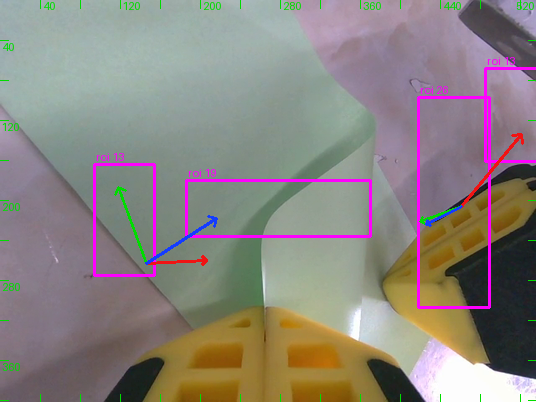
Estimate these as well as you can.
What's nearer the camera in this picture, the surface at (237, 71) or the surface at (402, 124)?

the surface at (237, 71)

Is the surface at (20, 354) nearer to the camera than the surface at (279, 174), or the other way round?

Looks like the surface at (20, 354).

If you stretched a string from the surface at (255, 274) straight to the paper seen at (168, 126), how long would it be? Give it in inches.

I'd say 2.1 inches.

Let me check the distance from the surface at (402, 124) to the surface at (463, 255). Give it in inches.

roughly 2.8 inches

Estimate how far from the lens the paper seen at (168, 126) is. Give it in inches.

I'd estimate 3.8 inches.

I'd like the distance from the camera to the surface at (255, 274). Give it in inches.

It's about 4.2 inches away.

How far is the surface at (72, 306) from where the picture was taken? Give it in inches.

It's roughly 3.2 inches from the lens.

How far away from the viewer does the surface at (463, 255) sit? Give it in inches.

Roughly 4.1 inches from the viewpoint.

